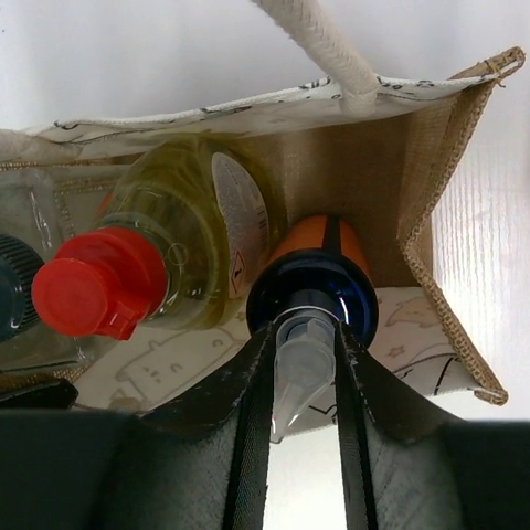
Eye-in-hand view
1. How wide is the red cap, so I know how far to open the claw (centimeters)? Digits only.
3.3
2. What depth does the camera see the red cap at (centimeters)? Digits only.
10.7
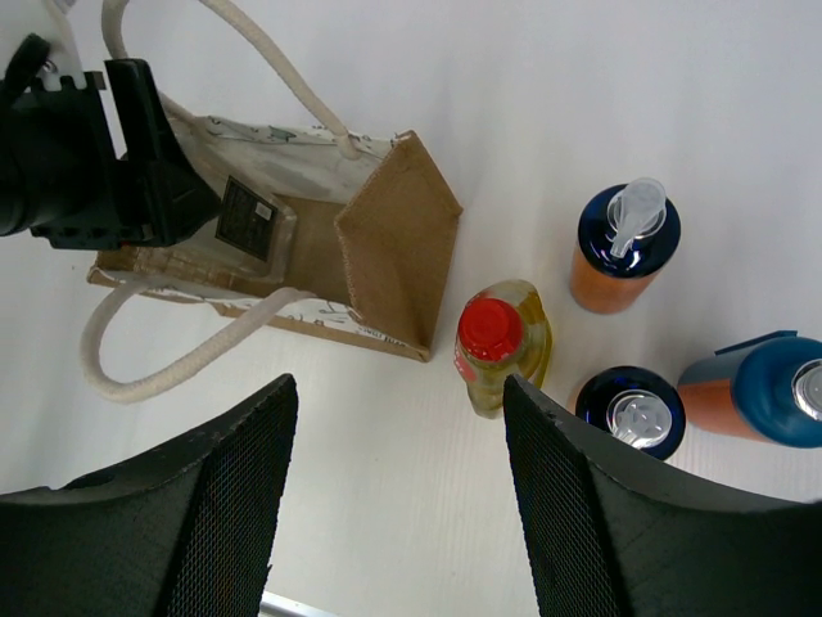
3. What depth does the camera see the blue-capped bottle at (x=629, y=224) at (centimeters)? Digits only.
24.3
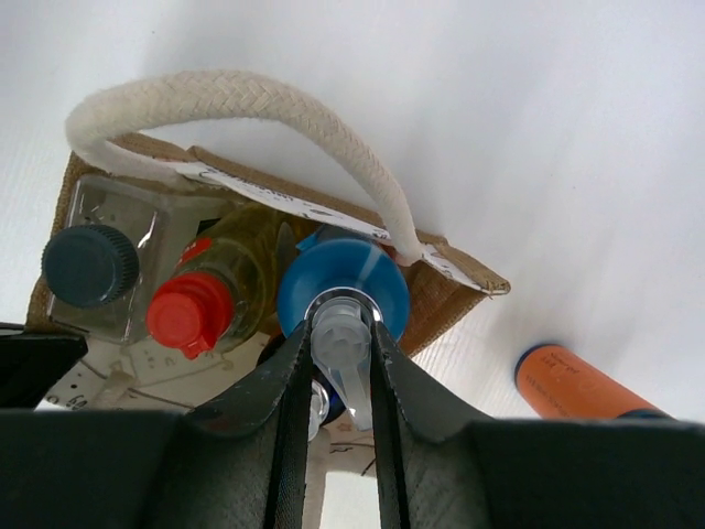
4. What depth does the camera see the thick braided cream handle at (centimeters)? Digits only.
9.0
